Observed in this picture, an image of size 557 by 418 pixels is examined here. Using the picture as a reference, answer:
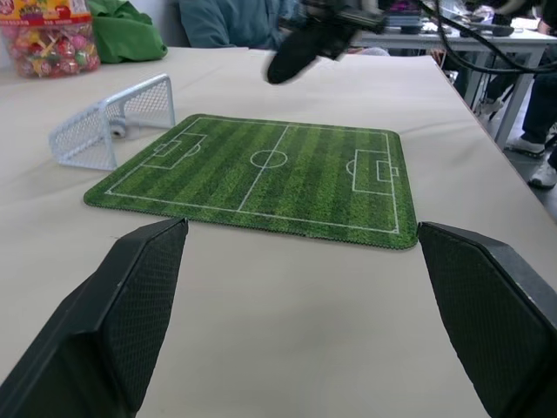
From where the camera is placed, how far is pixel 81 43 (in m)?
0.63

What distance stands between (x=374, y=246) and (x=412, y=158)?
0.472 ft

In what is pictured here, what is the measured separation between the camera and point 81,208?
0.24m

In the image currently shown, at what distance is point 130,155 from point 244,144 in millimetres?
105

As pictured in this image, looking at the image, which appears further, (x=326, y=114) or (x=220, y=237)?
(x=326, y=114)

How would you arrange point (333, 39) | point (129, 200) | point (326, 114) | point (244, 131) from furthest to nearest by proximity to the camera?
point (326, 114), point (244, 131), point (333, 39), point (129, 200)

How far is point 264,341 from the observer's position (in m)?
0.15

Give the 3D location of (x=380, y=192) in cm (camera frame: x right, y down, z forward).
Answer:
(7.8, -1.4, 26.1)

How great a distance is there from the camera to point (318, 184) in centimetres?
26.8

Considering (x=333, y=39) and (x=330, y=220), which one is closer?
(x=330, y=220)

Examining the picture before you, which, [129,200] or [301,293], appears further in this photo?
[129,200]

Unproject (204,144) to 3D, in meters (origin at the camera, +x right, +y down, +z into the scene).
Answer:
(-0.072, -0.064, 0.335)

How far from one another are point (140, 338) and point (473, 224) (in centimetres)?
22.5

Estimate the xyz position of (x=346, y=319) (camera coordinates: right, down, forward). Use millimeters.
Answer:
(32, 51, 161)

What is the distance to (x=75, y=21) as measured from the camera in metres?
0.61

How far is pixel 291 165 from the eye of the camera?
0.30 metres

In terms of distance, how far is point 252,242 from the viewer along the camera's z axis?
0.692 ft

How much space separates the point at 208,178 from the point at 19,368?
0.23m

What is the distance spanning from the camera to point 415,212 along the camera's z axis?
0.781ft

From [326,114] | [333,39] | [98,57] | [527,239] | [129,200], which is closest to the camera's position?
[527,239]

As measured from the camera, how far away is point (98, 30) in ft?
2.21

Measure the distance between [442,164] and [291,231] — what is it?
172 millimetres

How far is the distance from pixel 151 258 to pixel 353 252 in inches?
5.81
